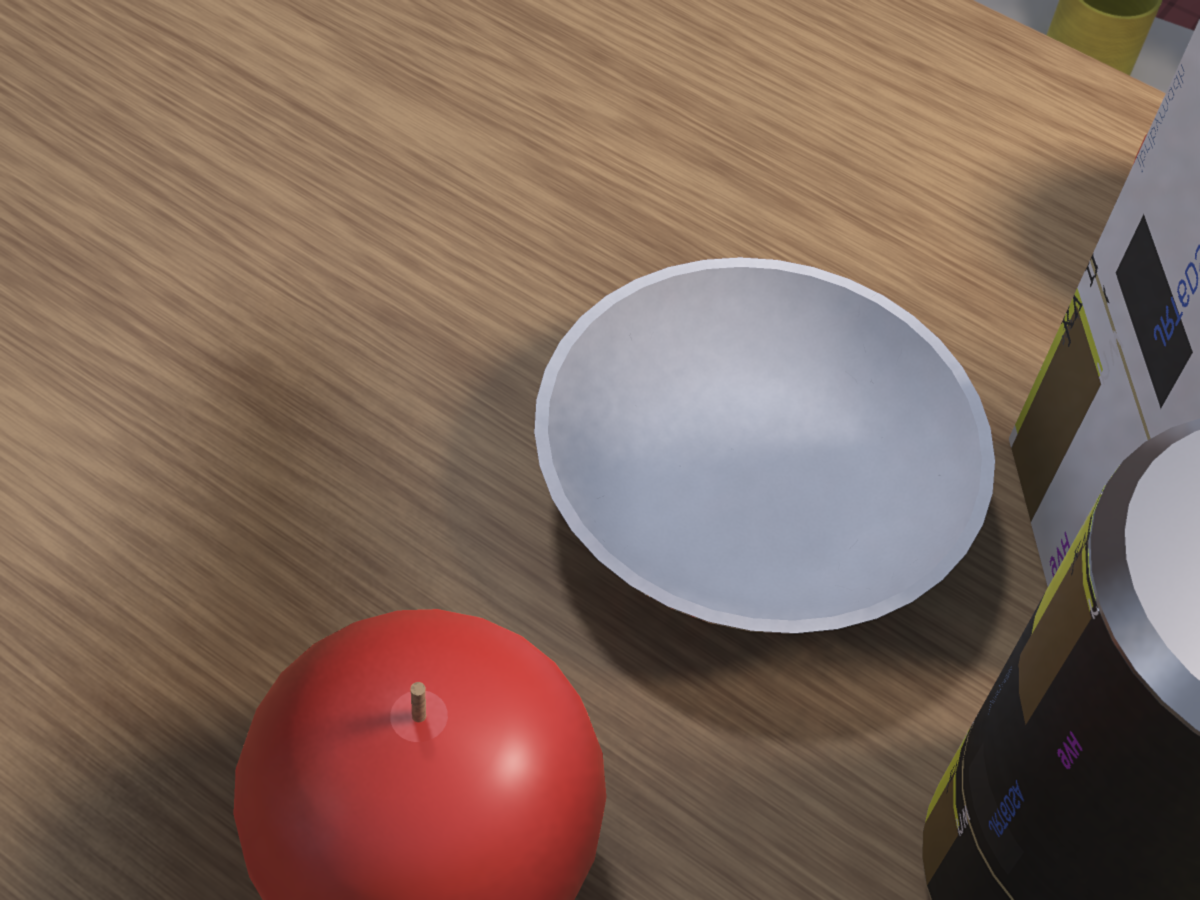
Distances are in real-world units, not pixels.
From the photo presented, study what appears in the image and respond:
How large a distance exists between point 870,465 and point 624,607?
0.233 ft

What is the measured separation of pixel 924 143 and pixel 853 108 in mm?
23

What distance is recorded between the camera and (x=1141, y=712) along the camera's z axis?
24.7cm

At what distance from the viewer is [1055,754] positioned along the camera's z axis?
274 millimetres

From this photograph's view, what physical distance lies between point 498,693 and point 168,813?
9.1cm

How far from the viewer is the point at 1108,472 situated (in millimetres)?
355

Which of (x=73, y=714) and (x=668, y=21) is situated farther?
(x=668, y=21)

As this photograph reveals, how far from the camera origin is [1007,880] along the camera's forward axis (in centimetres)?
30.5

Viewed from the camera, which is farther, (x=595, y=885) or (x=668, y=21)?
(x=668, y=21)

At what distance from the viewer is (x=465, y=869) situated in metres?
0.286

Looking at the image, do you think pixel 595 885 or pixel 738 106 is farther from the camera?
pixel 738 106

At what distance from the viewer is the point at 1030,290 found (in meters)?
0.446

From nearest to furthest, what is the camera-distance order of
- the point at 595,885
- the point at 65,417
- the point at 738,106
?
1. the point at 595,885
2. the point at 65,417
3. the point at 738,106

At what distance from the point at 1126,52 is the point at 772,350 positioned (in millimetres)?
1160

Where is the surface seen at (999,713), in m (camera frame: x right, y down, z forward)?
(0.071, 0.047, 0.298)

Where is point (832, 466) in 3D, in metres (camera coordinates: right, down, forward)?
(0.056, 0.004, 0.403)

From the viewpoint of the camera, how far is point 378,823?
284mm

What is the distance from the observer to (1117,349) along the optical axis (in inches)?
13.73

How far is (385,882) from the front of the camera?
0.284m

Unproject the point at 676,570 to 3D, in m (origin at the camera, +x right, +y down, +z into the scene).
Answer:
(0.017, 0.027, 0.380)

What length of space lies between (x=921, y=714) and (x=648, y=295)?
0.118 m

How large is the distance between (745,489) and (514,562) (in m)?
0.058

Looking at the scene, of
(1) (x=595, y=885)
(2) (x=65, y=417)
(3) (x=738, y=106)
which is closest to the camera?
(1) (x=595, y=885)
